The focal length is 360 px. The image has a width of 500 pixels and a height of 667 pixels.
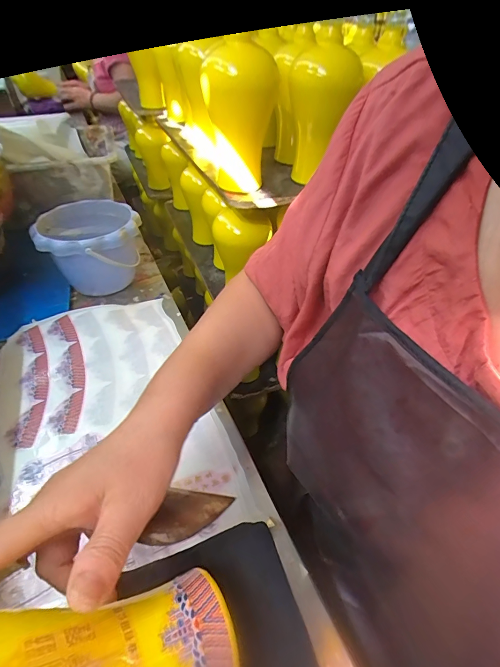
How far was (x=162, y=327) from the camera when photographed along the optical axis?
53.6 cm

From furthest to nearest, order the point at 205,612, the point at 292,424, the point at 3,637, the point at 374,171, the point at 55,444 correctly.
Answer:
the point at 55,444 → the point at 292,424 → the point at 374,171 → the point at 205,612 → the point at 3,637

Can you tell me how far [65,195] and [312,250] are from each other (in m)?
0.70

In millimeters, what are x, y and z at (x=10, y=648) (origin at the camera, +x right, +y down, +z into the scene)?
(-105, 138, 156)

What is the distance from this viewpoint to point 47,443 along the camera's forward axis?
1.286 feet

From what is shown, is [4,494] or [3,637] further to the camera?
[4,494]

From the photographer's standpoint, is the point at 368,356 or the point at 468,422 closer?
the point at 468,422

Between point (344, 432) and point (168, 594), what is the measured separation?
0.14m

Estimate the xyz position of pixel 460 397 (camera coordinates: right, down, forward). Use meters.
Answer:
(0.110, 0.033, 0.185)

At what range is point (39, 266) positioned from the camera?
0.66m

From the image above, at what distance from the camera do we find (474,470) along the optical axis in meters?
0.17

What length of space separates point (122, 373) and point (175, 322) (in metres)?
0.12

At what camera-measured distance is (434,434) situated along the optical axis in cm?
19.3

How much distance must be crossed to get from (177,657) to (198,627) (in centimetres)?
1.5

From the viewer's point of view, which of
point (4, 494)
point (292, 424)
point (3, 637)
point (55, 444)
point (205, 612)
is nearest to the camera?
point (3, 637)

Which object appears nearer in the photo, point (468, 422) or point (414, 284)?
point (468, 422)

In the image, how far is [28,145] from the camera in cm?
73.1

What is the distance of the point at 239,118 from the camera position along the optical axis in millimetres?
460

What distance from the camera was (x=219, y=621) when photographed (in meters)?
0.20

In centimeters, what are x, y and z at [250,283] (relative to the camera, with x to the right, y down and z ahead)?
(0.0, -5.3, 37.6)

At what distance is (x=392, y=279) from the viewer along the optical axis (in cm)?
21.8

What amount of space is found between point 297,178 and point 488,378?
0.49m

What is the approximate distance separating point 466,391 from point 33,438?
16.70 inches
